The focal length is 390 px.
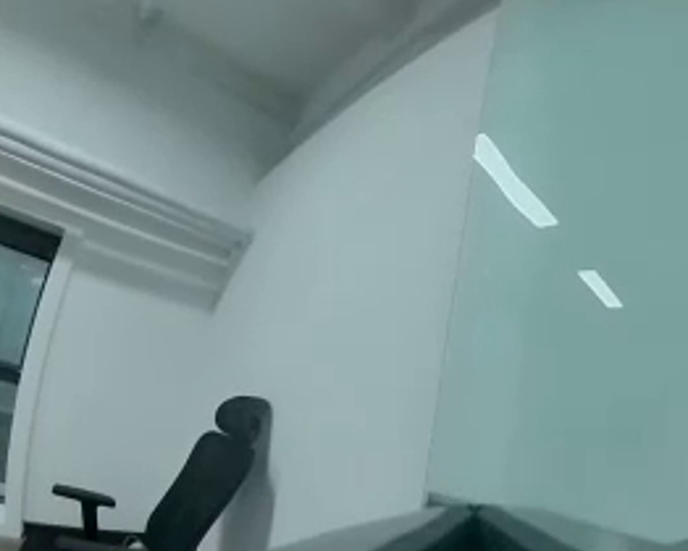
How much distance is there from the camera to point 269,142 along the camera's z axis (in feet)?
9.117

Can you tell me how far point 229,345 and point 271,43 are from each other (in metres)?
1.874

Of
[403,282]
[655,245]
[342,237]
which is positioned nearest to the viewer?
[655,245]

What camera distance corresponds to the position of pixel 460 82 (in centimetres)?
107.4

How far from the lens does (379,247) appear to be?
109.7 centimetres

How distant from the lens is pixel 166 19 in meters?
2.437

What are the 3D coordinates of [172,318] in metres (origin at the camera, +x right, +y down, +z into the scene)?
(-1.022, 0.238, 2.402)

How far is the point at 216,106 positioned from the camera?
8.546 feet

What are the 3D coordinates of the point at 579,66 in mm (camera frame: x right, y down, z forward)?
(396, -398, 597)

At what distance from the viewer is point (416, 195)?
103.9cm

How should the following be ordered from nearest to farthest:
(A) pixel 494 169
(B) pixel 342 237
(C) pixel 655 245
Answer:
(C) pixel 655 245 < (A) pixel 494 169 < (B) pixel 342 237

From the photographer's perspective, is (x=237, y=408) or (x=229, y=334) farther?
(x=229, y=334)

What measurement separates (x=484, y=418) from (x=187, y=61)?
2834 mm

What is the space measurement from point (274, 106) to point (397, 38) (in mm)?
1179

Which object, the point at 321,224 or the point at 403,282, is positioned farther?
the point at 321,224

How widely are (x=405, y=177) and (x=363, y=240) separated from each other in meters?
0.220

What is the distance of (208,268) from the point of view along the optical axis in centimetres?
254.9

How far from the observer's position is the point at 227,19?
93.42 inches

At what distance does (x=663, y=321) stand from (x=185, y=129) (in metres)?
2.682

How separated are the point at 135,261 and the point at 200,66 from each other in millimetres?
1290

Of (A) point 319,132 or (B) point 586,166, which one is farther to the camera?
(A) point 319,132

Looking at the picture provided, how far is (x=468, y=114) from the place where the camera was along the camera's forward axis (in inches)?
38.36

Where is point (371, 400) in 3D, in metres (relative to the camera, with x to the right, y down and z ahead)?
(0.055, 0.289, 0.902)
